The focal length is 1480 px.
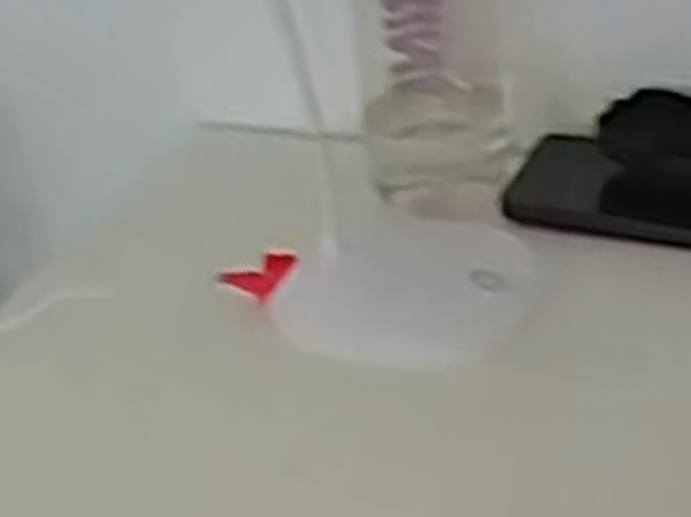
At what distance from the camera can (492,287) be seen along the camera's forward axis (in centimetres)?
63.3

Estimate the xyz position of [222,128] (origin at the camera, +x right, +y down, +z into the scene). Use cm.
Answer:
(-6.8, -7.3, 82.9)

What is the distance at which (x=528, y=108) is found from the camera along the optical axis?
744 mm

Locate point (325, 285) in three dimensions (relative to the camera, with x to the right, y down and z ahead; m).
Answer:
(-0.009, 0.012, 0.648)

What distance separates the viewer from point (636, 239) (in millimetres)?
660

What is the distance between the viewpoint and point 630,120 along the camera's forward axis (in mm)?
679

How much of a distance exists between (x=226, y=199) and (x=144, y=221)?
0.270 ft

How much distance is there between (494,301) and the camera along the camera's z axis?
636 mm

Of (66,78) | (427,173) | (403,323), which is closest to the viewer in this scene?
(403,323)

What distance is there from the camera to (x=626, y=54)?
0.621 metres

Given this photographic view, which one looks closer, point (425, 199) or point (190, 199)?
point (425, 199)

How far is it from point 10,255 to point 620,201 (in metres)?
0.495

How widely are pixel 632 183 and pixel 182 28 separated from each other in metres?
0.260

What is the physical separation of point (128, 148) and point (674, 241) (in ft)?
1.240

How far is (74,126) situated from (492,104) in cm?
30.1

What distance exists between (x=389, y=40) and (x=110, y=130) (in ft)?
0.777

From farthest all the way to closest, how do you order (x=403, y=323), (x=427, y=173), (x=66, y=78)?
1. (x=66, y=78)
2. (x=427, y=173)
3. (x=403, y=323)

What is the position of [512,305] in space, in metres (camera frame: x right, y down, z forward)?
(0.072, 0.020, 0.636)

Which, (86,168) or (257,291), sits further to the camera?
(86,168)

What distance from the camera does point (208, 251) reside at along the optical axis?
92.5 cm

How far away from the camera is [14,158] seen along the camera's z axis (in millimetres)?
962

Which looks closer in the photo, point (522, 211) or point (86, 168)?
point (522, 211)

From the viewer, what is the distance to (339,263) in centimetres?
64.9
